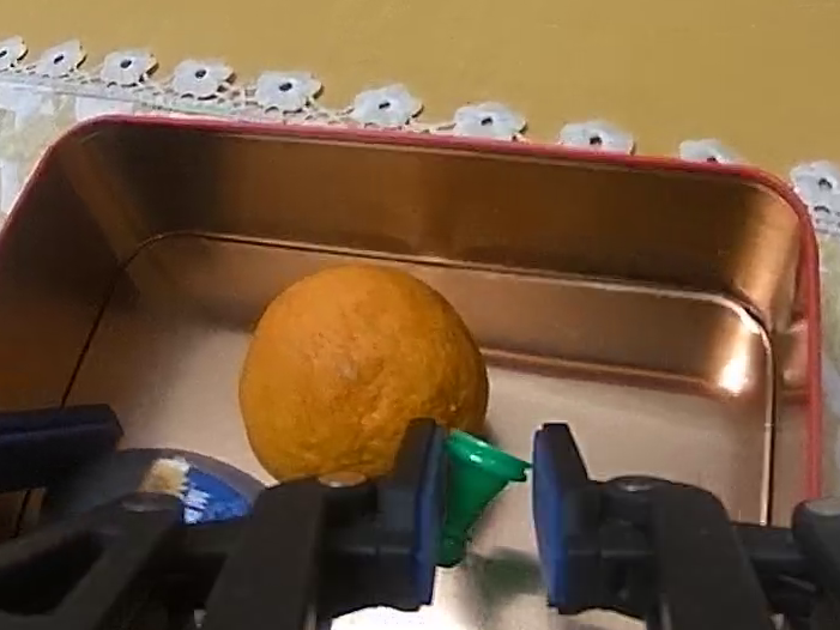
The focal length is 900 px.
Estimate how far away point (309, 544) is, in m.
0.08
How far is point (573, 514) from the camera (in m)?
0.10
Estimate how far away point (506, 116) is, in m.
0.28
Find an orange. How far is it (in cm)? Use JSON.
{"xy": [361, 349], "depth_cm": 17.0}
